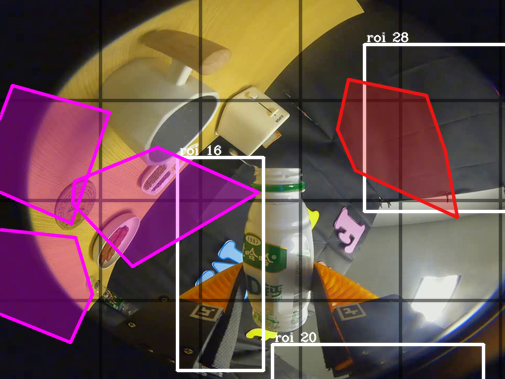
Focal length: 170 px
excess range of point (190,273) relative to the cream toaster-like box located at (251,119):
0.243m
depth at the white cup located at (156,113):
0.083m
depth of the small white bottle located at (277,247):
0.101m
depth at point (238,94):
0.421m
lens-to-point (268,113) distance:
0.436m
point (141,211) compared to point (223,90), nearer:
Point (223,90)
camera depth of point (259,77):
0.447m
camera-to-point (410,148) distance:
0.684m
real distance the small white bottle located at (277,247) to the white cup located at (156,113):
0.121m
